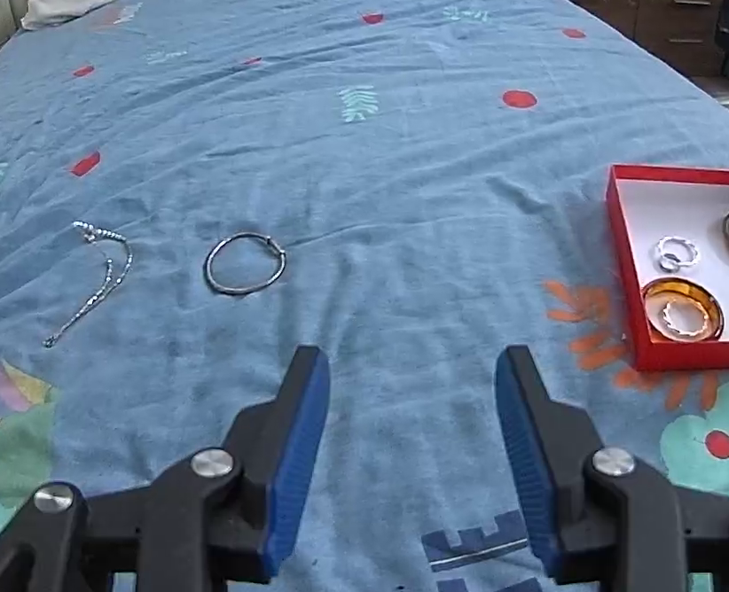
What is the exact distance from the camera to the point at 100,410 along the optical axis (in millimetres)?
368

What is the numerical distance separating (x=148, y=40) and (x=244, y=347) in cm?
80.6

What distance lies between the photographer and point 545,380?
35.3 cm

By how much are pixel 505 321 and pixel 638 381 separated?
0.352 feet

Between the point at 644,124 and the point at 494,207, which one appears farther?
the point at 644,124

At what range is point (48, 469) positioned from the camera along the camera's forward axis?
13.20 inches

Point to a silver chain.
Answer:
[103,292]

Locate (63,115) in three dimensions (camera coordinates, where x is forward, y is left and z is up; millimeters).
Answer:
(706, 465, 254)

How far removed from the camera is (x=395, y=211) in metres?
0.481

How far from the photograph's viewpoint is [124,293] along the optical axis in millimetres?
442

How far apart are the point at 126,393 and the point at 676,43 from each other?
202.4 cm

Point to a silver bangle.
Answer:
[244, 264]

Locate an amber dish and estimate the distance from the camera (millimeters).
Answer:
(683,310), 377 millimeters

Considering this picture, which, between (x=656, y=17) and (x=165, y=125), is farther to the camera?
(x=656, y=17)

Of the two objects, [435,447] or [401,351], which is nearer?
[435,447]

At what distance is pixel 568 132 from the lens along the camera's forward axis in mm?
558

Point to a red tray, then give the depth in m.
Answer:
(625, 242), 0.396 m

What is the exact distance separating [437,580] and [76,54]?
3.611 feet

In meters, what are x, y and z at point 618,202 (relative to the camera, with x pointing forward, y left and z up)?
(0.421, -0.215, 0.075)

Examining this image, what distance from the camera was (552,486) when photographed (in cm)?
7.7

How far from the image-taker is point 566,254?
428 millimetres
